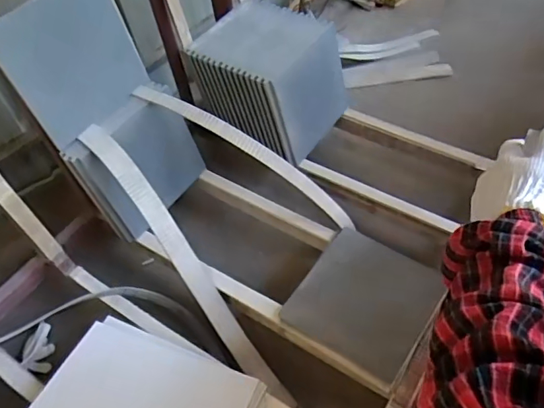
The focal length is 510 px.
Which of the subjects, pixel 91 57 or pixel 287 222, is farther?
pixel 287 222

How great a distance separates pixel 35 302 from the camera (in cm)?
133.4

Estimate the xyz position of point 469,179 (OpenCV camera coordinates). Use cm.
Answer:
(62.2, -7.6, 156.3)

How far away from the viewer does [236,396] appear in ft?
3.520

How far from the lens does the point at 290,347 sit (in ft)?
4.190

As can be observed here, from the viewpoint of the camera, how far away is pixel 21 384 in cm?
123.9

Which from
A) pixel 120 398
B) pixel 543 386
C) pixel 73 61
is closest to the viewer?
pixel 543 386

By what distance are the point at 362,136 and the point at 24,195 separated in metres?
1.225

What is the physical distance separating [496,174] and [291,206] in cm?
103.0

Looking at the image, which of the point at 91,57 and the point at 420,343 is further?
the point at 91,57

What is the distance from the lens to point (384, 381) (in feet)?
3.598

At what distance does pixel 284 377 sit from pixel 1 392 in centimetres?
70.7

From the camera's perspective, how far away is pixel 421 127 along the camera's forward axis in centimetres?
190.5

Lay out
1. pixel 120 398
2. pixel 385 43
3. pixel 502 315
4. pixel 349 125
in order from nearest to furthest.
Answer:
pixel 502 315 < pixel 120 398 < pixel 349 125 < pixel 385 43

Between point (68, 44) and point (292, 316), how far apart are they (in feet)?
2.628

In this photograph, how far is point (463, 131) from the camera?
73.23 inches

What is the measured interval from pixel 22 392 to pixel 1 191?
0.482 meters

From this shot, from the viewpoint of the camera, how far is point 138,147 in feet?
4.614

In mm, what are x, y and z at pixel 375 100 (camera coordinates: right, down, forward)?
(403, -399, 1936)

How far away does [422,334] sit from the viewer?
111.2 centimetres

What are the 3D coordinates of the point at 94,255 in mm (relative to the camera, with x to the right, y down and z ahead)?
(-503, 145, 1468)

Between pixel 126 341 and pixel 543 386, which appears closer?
pixel 543 386

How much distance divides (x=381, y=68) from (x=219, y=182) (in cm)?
87.9
